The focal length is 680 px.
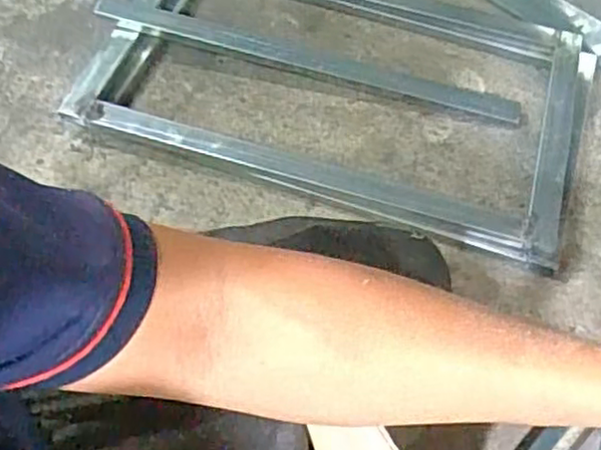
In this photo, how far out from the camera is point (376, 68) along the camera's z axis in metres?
0.992

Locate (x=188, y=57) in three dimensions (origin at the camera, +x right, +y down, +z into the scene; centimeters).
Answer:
(-16.3, -24.9, 100.9)

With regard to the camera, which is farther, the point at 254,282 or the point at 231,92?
the point at 231,92

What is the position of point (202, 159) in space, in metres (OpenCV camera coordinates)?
(-0.127, -0.088, 0.913)

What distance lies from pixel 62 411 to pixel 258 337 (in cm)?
19.8

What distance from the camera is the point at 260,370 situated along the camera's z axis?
0.338 metres

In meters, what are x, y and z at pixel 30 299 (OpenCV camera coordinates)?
(-0.107, 0.029, 0.284)

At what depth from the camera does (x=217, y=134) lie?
91.1 centimetres

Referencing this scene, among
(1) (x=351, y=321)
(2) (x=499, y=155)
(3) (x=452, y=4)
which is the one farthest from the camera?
(3) (x=452, y=4)

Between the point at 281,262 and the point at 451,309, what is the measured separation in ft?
0.297

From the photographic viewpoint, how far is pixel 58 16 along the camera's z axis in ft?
3.506

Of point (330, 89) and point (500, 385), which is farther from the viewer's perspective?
point (330, 89)

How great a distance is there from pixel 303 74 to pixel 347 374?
2.339 feet

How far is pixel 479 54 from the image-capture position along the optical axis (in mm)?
998

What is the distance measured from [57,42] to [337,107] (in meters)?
0.434

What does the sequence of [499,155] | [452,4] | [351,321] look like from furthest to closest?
[452,4] > [499,155] > [351,321]

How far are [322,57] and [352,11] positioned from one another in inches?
4.39

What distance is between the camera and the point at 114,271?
29.8 cm

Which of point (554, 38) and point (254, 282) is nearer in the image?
point (254, 282)

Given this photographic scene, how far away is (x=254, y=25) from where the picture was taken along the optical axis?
107.1 centimetres

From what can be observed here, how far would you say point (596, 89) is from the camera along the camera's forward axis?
96.1 cm

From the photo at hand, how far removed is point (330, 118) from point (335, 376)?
0.666 metres

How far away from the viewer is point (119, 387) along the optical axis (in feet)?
1.070
